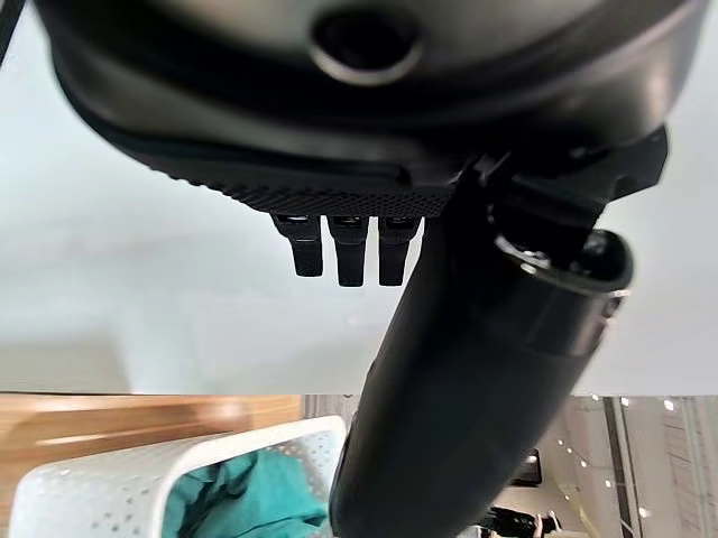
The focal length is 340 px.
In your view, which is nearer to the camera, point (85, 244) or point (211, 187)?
point (211, 187)

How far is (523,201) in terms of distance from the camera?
6.3 centimetres

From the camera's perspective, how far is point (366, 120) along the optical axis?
55 mm

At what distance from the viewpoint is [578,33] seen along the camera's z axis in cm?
4.5

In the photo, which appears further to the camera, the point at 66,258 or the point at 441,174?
the point at 66,258

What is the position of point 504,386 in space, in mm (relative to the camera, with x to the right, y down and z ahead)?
(27, 22, 71)

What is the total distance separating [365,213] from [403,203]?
0.012m

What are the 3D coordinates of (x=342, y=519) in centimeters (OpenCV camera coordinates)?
(-1.1, 8.4, 12.0)

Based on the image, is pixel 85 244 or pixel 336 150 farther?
pixel 85 244

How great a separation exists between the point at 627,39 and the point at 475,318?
1.84 inches

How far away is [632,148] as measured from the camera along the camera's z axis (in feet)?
0.209

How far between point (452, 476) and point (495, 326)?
0.049 meters

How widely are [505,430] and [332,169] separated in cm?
6.8

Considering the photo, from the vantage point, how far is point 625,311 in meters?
0.236

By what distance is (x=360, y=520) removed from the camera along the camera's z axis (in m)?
0.112

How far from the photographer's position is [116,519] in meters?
0.205

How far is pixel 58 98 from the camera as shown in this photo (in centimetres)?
49.3
